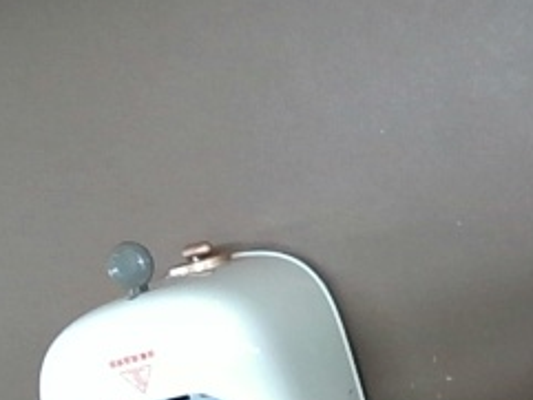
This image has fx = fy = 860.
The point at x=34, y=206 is 0.0 inches above the table.
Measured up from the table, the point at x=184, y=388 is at 6.4 inches.
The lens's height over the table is 21.6 inches.
